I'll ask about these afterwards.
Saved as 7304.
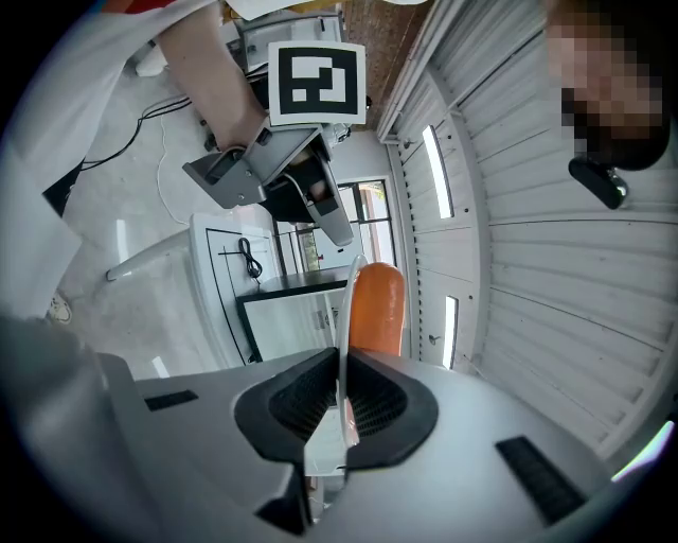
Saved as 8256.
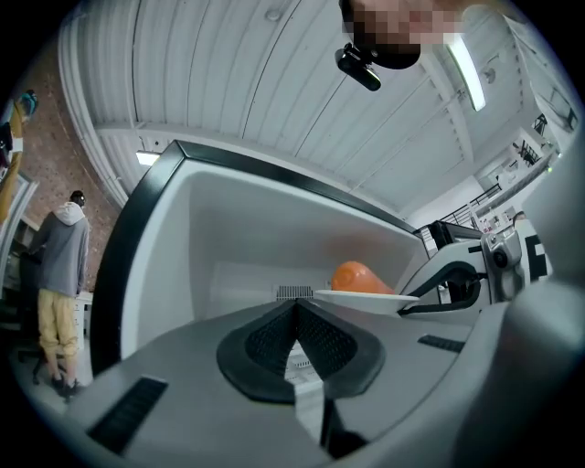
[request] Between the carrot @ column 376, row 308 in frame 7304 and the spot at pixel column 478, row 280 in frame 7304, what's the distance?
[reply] It's about 204.2 cm.
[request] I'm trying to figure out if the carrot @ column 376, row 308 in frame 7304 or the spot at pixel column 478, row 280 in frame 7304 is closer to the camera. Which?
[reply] Pretty sure it's the carrot @ column 376, row 308 in frame 7304.
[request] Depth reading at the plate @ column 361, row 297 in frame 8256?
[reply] Somewhere near 9.7 cm.
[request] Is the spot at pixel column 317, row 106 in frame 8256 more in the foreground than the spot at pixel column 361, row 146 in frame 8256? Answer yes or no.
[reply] Yes
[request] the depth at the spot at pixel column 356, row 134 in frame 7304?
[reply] The camera is 294.1 cm from the spot at pixel column 356, row 134 in frame 7304.
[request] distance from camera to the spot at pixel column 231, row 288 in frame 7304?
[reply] Approximately 46.0 cm.
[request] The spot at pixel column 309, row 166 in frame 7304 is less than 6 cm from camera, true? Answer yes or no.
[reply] No
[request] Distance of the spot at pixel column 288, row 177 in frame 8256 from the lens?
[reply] Somewhere near 11.1 cm.
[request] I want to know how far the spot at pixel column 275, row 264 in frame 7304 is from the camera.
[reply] Roughly 87.4 cm from the viewpoint.
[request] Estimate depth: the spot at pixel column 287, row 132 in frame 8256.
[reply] It's about 142.6 cm away.
